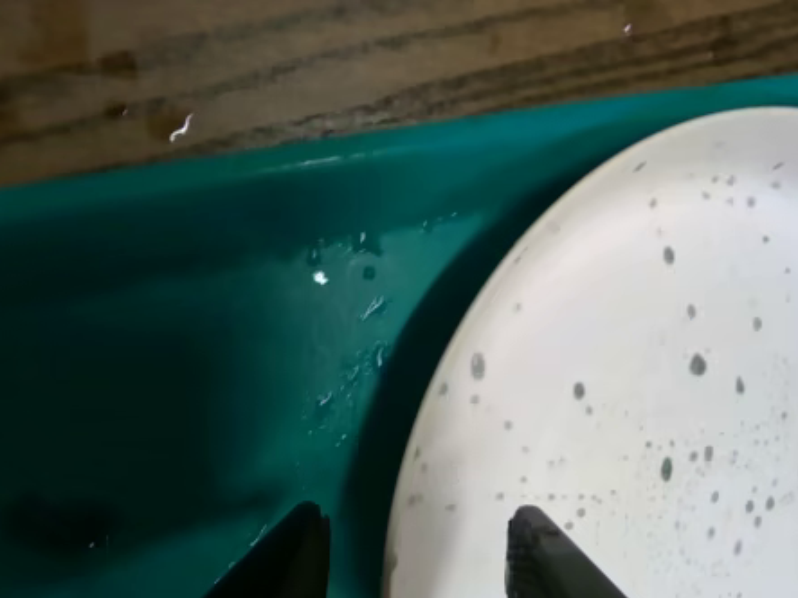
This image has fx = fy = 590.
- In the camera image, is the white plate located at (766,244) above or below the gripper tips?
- above
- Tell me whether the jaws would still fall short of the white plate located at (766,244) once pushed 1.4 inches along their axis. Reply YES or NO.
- YES
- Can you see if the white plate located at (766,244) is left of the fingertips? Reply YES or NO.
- NO
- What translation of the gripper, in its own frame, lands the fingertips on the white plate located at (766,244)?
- 3.3 inches to the right, then 1.1 inches up, then 2.5 inches forward
